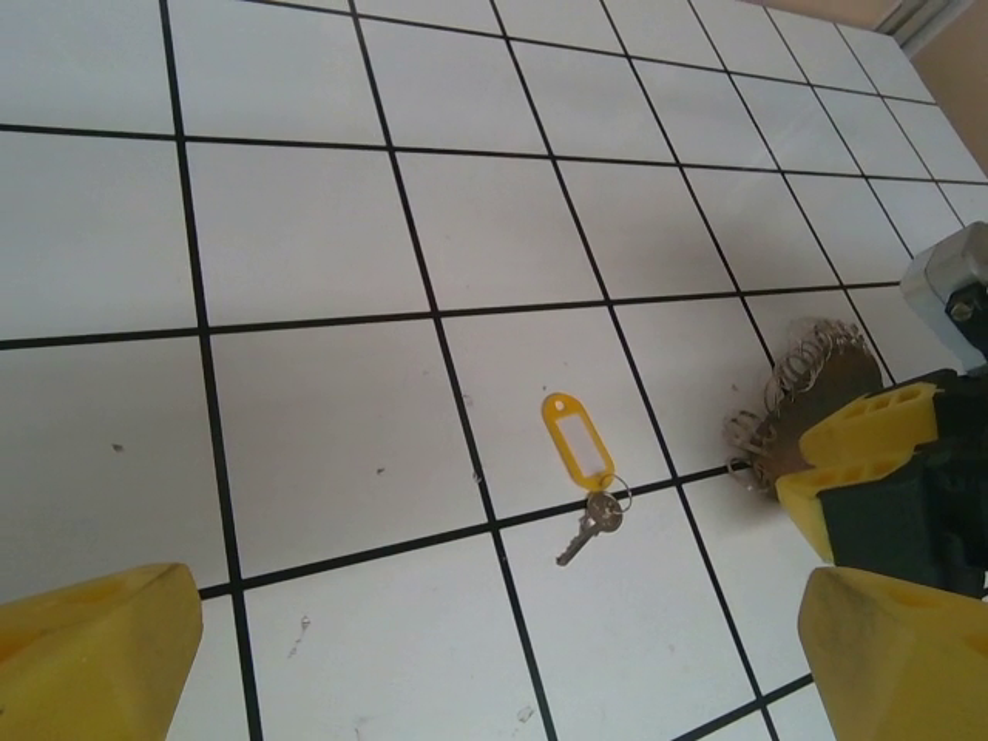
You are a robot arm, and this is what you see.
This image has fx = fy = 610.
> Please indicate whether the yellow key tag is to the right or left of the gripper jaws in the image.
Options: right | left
right
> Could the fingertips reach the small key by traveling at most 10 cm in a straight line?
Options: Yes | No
No
